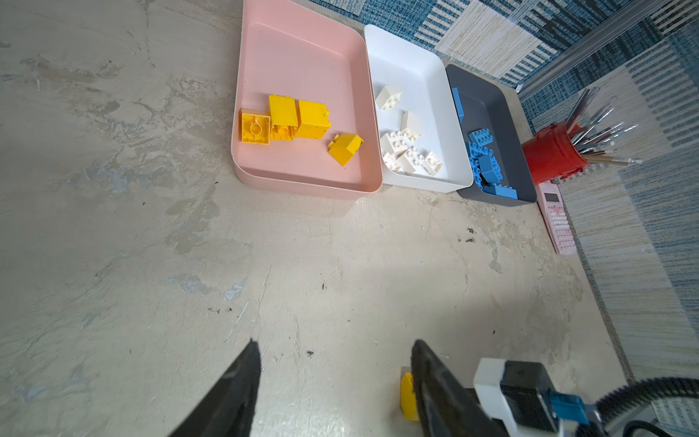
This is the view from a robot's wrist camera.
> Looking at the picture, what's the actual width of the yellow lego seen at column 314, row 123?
roughly 0.042 metres
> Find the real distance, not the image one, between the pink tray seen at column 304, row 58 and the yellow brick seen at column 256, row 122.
roughly 0.166 metres
